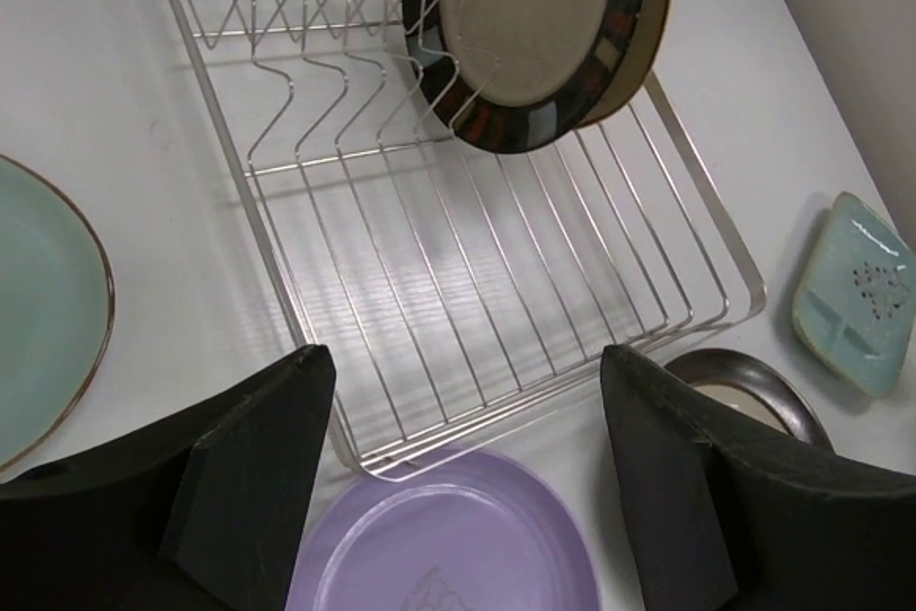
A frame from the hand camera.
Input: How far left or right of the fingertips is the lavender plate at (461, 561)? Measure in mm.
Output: 11 mm to the left.
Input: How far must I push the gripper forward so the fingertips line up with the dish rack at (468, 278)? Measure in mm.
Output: 210 mm.
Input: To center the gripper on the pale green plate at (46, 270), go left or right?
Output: Left.
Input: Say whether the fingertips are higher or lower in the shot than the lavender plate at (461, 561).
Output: Higher.
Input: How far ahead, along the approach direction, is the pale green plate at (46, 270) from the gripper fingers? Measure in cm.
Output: 14.0 cm.
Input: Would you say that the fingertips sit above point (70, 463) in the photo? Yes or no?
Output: Yes.
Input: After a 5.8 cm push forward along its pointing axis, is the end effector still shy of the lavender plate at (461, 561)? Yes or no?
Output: No.
